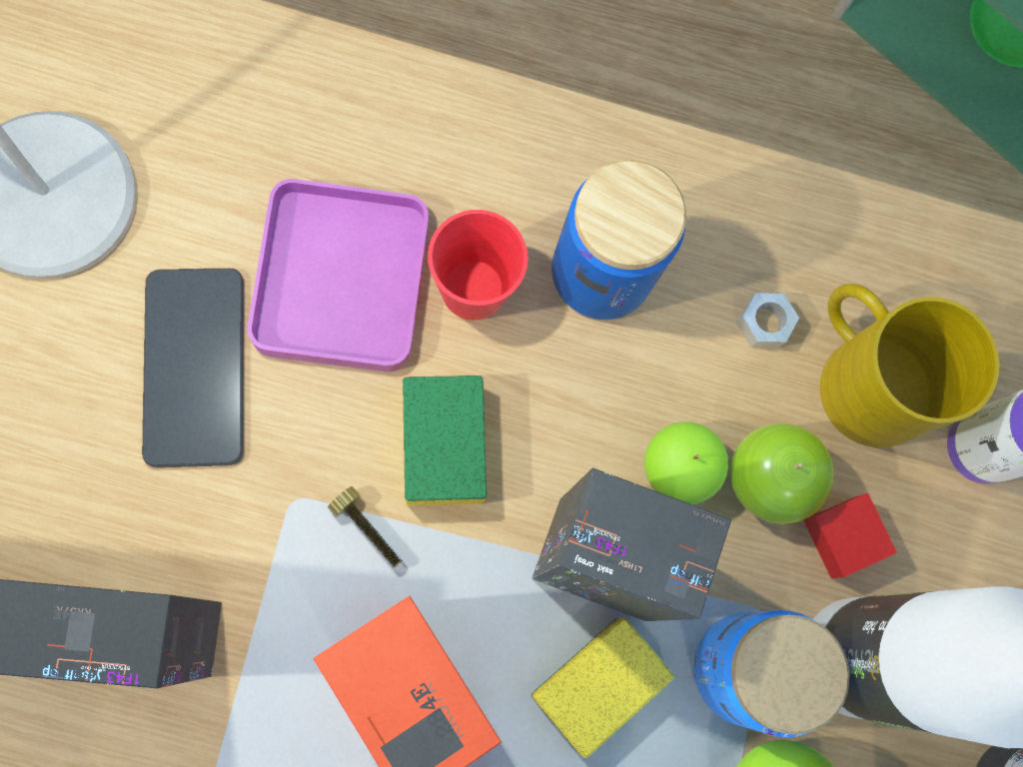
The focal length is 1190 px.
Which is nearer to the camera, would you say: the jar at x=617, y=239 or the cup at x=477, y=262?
the jar
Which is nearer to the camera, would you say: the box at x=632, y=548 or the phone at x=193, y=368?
the box
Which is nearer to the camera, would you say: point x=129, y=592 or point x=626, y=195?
point x=129, y=592
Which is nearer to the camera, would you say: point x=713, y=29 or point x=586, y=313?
point x=586, y=313
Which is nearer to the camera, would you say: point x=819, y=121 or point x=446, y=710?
point x=446, y=710
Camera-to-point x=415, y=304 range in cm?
about 89.9 centimetres
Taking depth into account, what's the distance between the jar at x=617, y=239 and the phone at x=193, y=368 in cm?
about 33.4 centimetres
